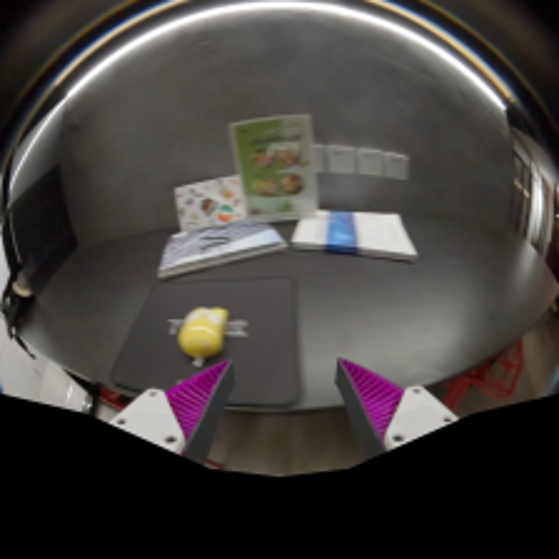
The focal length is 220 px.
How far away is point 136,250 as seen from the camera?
1.902 feet

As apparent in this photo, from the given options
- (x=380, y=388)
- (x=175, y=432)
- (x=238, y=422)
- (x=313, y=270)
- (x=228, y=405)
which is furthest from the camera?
(x=238, y=422)

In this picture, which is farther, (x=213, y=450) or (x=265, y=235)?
(x=213, y=450)

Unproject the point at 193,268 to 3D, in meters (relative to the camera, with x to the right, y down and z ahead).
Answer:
(-0.192, -0.023, 0.459)

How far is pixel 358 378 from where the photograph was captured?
121 millimetres

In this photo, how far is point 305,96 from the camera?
0.468m

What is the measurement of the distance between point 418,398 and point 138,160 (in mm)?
863

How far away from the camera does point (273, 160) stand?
529mm

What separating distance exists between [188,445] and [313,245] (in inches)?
18.52

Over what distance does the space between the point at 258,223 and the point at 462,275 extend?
0.598m

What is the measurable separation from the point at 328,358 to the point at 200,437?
0.232 meters

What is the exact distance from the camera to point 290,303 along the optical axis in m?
0.363

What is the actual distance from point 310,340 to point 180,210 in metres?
0.556

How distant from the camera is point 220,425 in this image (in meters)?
1.037

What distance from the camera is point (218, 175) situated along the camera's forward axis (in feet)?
2.018

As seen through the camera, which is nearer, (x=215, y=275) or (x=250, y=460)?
(x=215, y=275)

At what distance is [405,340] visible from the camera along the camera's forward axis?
0.939ft

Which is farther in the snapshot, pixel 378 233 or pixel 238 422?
pixel 238 422

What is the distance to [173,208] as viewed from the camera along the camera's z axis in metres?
0.664

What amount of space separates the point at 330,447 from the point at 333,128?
144.1cm

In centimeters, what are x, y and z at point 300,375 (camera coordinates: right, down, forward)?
(2.6, 12.3, 25.8)

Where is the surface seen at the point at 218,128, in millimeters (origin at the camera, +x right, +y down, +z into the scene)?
(-185, -453, 523)

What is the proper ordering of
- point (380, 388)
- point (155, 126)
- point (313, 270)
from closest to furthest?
point (380, 388), point (313, 270), point (155, 126)
